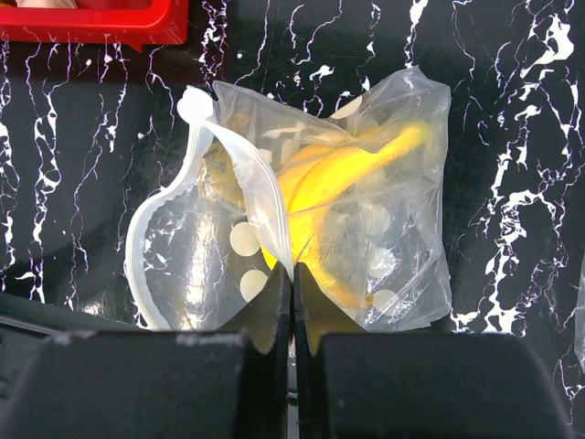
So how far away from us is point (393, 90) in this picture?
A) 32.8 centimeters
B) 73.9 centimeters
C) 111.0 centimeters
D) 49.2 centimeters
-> A
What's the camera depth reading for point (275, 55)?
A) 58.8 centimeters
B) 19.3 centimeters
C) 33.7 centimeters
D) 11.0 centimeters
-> C
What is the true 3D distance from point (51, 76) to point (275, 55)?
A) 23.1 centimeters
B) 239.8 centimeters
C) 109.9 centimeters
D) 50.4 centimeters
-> A
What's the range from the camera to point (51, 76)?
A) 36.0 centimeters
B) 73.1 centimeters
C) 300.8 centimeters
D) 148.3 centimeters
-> A
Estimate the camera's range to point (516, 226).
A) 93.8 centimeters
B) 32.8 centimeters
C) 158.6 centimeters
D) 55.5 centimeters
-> B
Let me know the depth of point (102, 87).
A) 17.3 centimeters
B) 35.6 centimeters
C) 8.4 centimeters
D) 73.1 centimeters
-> B
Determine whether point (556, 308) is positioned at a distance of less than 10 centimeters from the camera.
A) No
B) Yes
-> A
